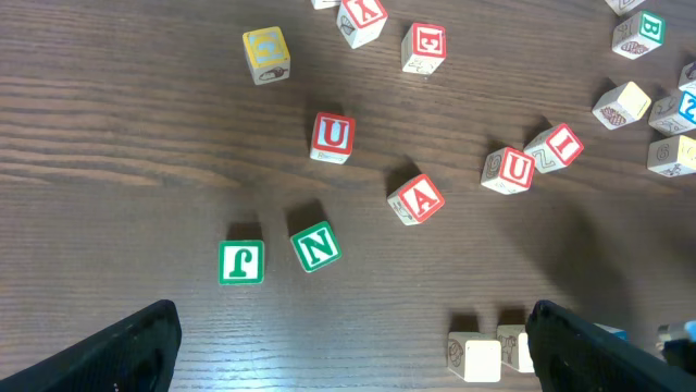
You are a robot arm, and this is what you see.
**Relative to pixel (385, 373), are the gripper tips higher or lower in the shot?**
Higher

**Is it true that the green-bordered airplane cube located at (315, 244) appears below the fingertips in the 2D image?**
Nope

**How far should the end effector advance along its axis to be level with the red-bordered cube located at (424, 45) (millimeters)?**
257mm

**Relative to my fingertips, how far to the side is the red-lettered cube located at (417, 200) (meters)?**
Right by 0.053m

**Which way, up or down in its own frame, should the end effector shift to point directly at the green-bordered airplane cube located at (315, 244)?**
Down

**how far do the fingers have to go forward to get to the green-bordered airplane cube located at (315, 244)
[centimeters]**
14.7cm

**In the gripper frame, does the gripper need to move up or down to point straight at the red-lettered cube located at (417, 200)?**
Down

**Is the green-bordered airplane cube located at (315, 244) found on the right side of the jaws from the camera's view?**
Nope

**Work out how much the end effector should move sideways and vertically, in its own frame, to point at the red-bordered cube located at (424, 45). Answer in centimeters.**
Right by 6.4cm, then up by 5.5cm

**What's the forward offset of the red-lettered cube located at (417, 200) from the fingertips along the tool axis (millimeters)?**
179mm

